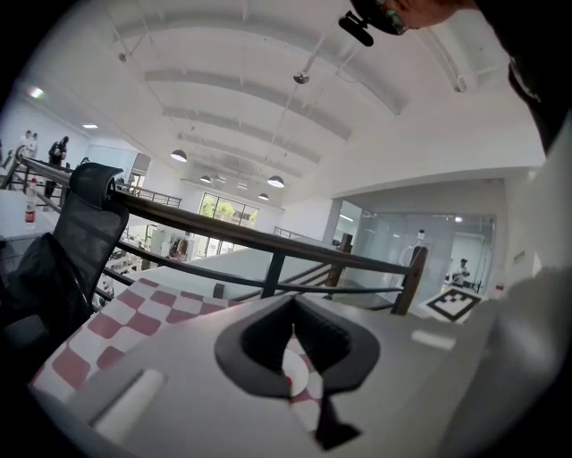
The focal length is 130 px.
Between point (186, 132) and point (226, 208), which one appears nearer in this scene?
point (186, 132)

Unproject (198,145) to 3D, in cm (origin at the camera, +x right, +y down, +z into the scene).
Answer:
(-314.7, -296.5, 380.7)

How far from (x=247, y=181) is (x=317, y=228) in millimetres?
3659

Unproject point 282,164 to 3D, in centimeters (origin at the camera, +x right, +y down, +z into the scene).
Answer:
(-18.0, -233.9, 457.0)

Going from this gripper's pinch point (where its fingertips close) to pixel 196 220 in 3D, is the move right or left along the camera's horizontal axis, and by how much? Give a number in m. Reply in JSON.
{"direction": "left", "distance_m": 0.357}

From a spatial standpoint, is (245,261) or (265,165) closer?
(245,261)

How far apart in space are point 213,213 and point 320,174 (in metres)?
4.247

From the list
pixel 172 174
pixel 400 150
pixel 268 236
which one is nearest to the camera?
pixel 268 236

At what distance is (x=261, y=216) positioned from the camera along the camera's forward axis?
17.995 feet

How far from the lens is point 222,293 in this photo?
1.757 m

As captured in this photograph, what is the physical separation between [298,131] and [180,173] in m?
5.022

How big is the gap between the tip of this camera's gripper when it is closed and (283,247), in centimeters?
46.8

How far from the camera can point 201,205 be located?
15.884ft

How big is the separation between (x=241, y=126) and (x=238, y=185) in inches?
98.84

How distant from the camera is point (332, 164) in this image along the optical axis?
3.301m

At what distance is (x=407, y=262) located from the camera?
9.107 feet

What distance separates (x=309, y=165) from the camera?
4260mm

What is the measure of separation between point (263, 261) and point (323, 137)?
3.240 metres

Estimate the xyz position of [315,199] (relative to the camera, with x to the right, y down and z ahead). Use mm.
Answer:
(863, -925, 4040)

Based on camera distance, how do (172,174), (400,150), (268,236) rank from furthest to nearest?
1. (172,174)
2. (400,150)
3. (268,236)

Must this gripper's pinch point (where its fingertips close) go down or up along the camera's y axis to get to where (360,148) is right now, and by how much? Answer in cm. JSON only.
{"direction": "up", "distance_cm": 171.2}

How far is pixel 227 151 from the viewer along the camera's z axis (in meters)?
4.026

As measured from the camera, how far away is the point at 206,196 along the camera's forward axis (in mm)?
4907

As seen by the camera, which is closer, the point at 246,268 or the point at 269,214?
the point at 246,268

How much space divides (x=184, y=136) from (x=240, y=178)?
8.812 feet

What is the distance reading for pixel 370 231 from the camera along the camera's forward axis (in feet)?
13.207

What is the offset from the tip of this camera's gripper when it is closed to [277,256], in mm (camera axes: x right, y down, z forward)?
(-54, 68, 478)
